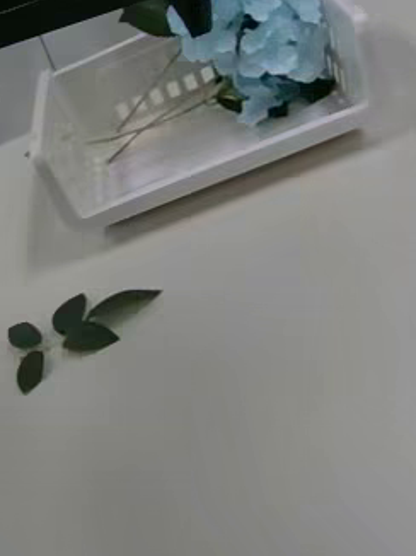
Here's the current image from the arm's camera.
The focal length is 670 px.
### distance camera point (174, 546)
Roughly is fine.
0.43 meters

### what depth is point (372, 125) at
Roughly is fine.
0.73 meters

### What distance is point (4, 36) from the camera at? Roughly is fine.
0.33 meters

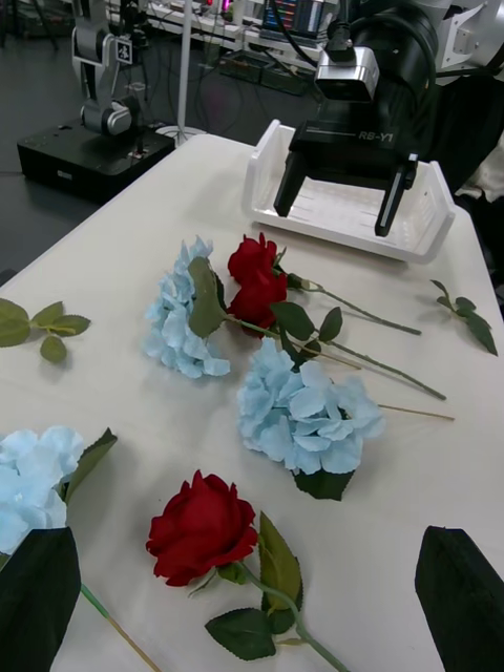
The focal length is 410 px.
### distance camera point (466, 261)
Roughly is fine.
0.82 meters

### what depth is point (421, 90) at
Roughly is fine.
0.36 meters

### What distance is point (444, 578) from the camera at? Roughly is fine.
0.09 meters

